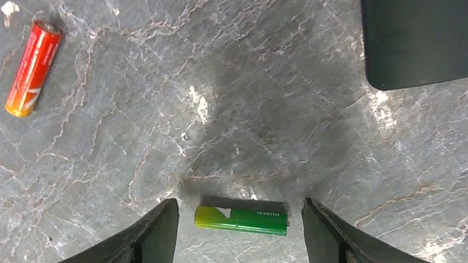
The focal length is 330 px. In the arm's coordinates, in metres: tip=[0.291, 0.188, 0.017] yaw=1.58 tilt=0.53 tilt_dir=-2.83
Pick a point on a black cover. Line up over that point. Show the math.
Black cover: at (424, 9)
Where the gripper would land: (242, 200)
Offset right in the picture ≈ 0.064 m
Offset up in the picture ≈ 0.080 m
Picture right, in the arm's axes = (cos(yaw), sin(yaw)) = (cos(1.58), sin(1.58)) = (-0.009, 1.000)
Picture up, in the arm's axes = (-sin(yaw), cos(yaw)) = (-1.000, -0.009)
Move = offset right * picture right + offset up * picture up = 0.064 * (-0.009, 1.000) + 0.080 * (-1.000, -0.009) = (-0.081, 0.063) m
New position = tip + move = (0.291, 0.188) + (-0.081, 0.063) = (0.210, 0.251) m
Length of the move = sqrt((-0.081)^2 + 0.063^2) = 0.103 m
Lined up already (within 0.02 m)? 0.103 >= 0.02, so no
